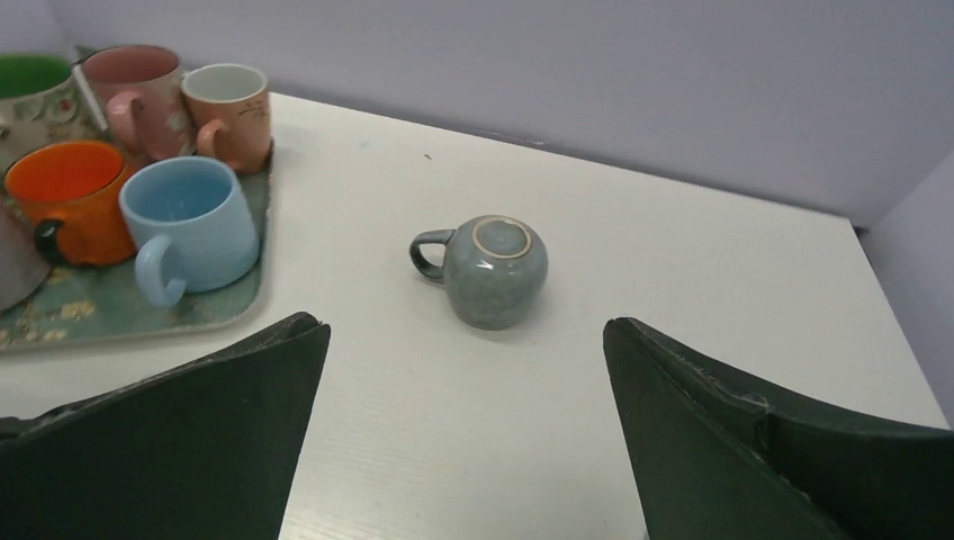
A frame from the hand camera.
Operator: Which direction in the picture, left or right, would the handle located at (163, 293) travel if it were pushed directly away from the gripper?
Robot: left
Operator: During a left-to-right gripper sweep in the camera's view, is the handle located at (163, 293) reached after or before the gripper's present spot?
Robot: before
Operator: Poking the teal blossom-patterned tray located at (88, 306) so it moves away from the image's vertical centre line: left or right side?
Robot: right
